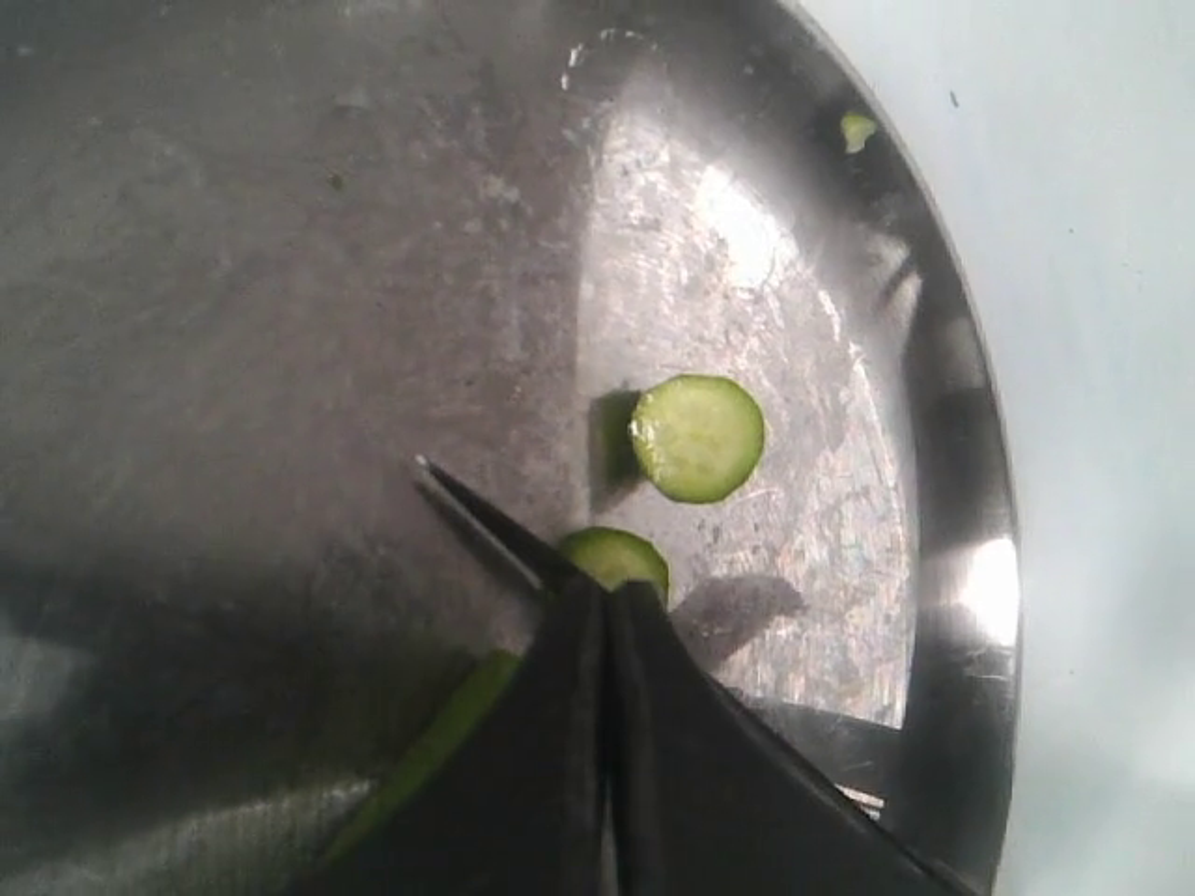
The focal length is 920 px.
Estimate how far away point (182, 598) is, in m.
0.118
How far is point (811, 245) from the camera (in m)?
0.205
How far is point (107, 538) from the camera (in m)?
0.112
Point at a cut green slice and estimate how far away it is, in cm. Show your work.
Position in the image: (695, 424)
Edge pixels: (632, 439), (764, 439)
Size in pixels = 764 - 632 = 132 px
Actual size: about 2.5 cm
Depth = focal length * actual size / size in pixels = 920 * 2.5 / 132 = 17.4 cm
